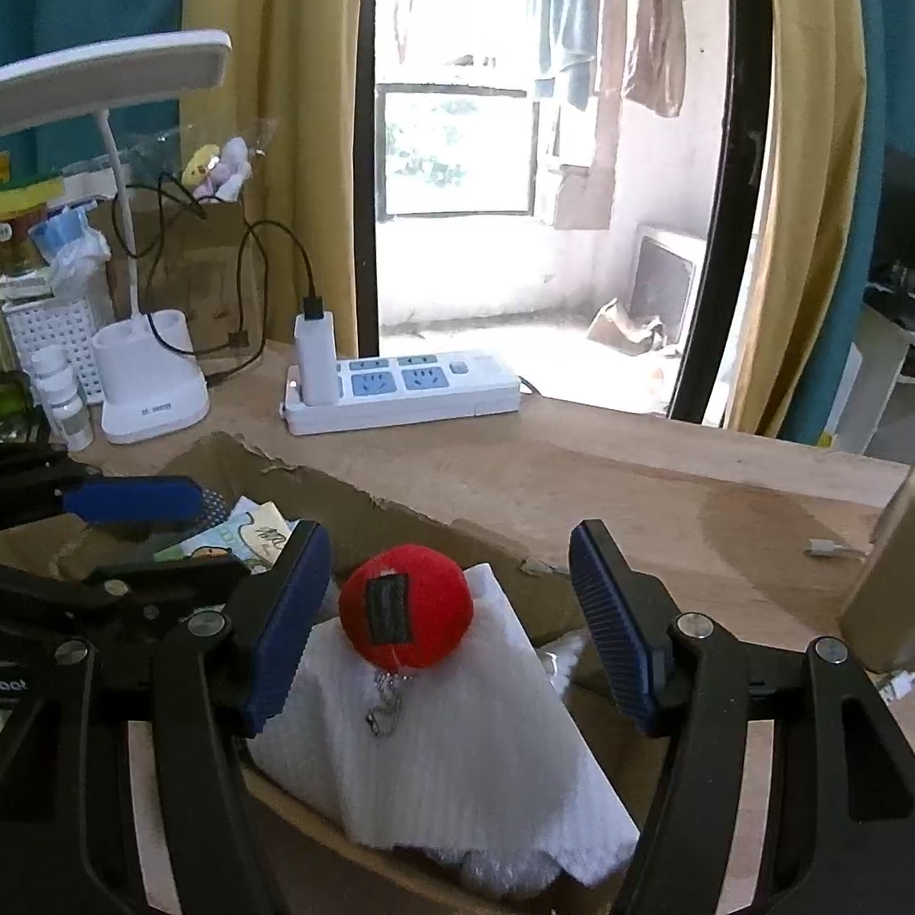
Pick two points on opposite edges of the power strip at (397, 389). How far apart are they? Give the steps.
True span ≈ 18.8 cm
Endpoints: (282, 401), (518, 378)
Span in pixels = √((518 − 282)² + (401 − 378)²) = 237 px
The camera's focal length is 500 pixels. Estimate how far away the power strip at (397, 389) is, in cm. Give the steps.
Distance = focal length × true span / span in pixels = 500 × 18.8 / 237 = 39.7 cm
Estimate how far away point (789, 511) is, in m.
0.29
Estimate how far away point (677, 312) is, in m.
2.12
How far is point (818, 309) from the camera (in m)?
0.71
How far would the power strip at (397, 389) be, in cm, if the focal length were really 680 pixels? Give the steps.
Distance = focal length × true span / span in pixels = 680 × 18.8 / 237 = 53.9 cm
